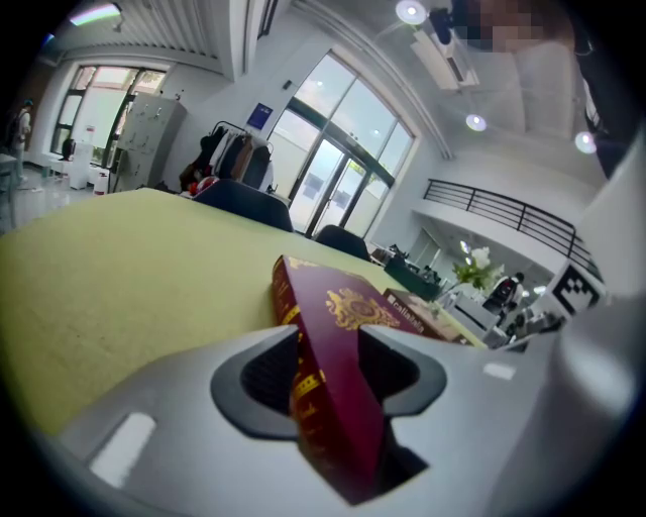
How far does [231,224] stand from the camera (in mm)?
354

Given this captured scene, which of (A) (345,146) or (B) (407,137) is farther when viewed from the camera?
(B) (407,137)

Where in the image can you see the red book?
(343, 304)

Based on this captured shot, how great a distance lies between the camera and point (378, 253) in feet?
12.27

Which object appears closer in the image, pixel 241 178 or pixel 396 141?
pixel 241 178

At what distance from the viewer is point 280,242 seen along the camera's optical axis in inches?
16.04

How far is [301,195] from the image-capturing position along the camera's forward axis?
331.2 cm

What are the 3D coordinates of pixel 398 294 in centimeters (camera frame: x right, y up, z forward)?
(19.0, -11.3, 36.5)

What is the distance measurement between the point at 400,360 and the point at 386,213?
15.234ft

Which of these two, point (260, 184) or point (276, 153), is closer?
point (260, 184)

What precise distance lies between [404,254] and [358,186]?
227.9 centimetres

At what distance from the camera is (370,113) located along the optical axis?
3.01 m

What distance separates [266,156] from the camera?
7.011 feet

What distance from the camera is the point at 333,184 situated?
11.482 ft

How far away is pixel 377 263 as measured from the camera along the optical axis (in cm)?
337.8

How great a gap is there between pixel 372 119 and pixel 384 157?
3.500ft

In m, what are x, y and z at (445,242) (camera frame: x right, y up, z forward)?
(5.747, 0.399, 6.138)

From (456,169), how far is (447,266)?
4.52m
